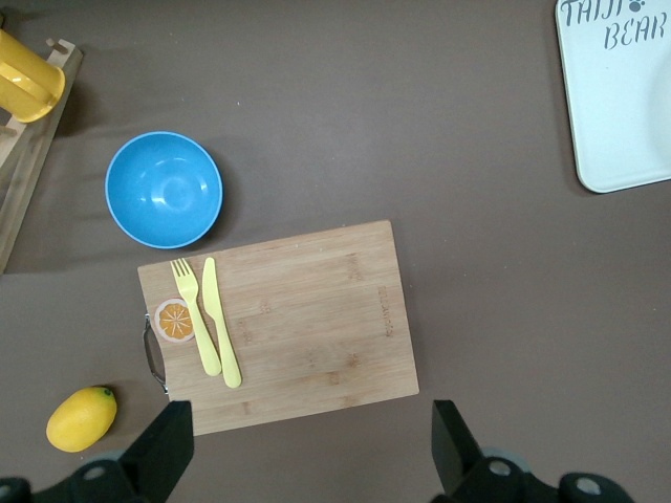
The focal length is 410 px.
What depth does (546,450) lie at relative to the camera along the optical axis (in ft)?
1.873

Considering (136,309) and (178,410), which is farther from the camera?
(136,309)

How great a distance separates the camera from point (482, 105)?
1.716 ft

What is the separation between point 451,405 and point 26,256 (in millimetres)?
585

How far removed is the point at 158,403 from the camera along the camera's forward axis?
0.545 m

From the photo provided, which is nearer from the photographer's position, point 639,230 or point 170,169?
point 170,169

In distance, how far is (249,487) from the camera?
0.561 metres

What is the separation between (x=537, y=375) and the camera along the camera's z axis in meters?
0.560

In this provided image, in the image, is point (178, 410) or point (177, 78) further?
point (177, 78)

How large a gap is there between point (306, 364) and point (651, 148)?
0.539 metres

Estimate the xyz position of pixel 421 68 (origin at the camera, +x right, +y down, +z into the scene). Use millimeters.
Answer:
(106, -239, 516)

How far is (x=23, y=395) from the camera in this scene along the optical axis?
537mm

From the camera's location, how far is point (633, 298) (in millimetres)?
554

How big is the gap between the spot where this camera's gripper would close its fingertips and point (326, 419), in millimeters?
424

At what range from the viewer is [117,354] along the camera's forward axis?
53.7 centimetres

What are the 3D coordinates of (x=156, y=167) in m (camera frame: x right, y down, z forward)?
(-0.223, -0.109, 0.496)

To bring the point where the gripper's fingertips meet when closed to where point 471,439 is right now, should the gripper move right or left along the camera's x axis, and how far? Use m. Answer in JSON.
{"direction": "right", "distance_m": 0.050}

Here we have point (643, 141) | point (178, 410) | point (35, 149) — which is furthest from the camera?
point (643, 141)

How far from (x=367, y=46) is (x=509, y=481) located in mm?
522

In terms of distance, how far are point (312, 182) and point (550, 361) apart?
0.407m

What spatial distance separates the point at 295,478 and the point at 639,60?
72.3cm

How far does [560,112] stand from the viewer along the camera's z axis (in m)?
0.527

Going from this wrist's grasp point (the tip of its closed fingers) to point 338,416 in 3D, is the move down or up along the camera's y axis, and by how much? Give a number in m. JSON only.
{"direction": "down", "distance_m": 0.158}

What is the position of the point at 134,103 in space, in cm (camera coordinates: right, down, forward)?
(-25.7, -19.3, 50.8)

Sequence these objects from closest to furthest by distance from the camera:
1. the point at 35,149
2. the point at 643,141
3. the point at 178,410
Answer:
1. the point at 178,410
2. the point at 35,149
3. the point at 643,141

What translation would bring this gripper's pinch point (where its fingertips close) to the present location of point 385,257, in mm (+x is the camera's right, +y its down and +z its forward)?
(70, -61, 360)

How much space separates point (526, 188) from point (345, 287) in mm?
274
